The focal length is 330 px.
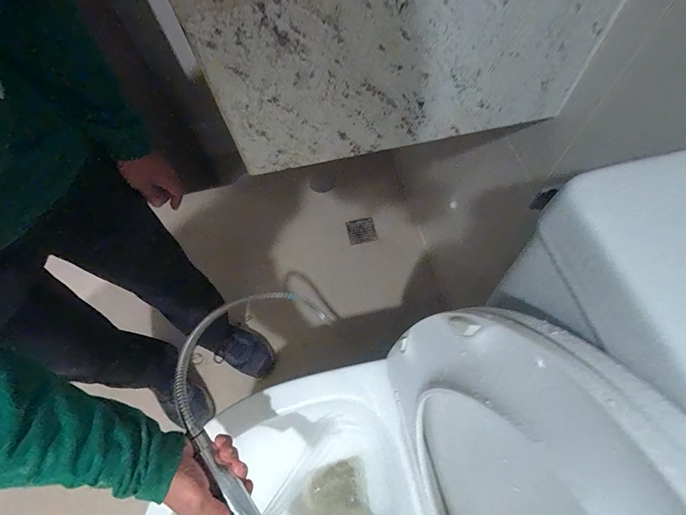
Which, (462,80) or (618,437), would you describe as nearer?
(618,437)

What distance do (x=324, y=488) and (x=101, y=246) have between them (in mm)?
609

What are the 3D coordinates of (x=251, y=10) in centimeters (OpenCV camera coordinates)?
(-7.3, -19.7, 26.4)

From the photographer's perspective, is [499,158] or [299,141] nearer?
[299,141]

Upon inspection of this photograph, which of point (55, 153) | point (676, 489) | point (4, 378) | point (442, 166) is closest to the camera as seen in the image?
point (676, 489)

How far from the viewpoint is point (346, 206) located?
124.6 centimetres

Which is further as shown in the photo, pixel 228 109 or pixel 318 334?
pixel 318 334

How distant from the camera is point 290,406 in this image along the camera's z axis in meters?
0.54

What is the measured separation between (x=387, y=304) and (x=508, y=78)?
0.81m

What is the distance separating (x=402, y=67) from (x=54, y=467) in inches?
19.36

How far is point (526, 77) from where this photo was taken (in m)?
0.36

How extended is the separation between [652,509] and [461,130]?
0.39 meters

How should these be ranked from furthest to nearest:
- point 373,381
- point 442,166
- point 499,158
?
point 442,166 → point 499,158 → point 373,381

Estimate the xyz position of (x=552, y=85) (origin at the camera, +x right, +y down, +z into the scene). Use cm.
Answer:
(24.1, -19.7, 38.2)

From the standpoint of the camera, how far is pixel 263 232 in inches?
47.37

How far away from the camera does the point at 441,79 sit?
35.1 centimetres

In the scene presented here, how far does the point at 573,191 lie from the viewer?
0.20 meters

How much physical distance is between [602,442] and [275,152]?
375 millimetres

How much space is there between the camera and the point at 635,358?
0.547ft

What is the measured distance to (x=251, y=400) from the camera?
1.791 feet

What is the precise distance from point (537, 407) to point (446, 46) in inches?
12.57

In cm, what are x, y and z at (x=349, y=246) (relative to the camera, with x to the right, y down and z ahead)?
(2.4, -4.0, 121.4)

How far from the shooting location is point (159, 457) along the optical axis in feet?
1.16
